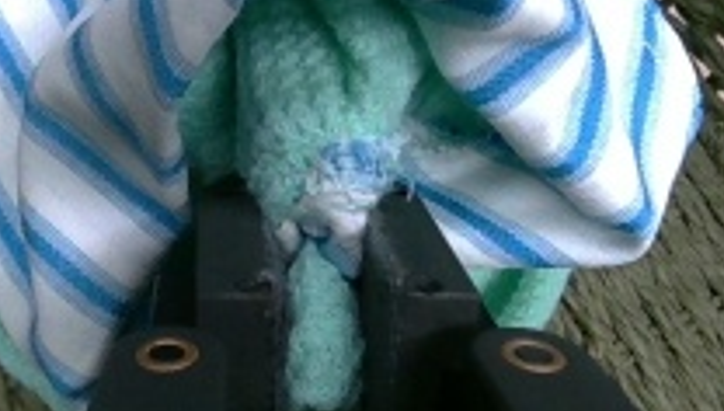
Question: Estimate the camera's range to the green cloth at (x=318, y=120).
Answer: 9.1 centimetres

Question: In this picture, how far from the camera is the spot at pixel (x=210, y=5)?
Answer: 7.4 centimetres

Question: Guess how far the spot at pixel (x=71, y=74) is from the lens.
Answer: 8.2 centimetres

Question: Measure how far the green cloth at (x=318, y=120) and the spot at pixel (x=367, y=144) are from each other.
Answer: 0.7 centimetres

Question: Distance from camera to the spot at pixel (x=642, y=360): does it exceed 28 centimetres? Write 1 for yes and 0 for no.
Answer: 0

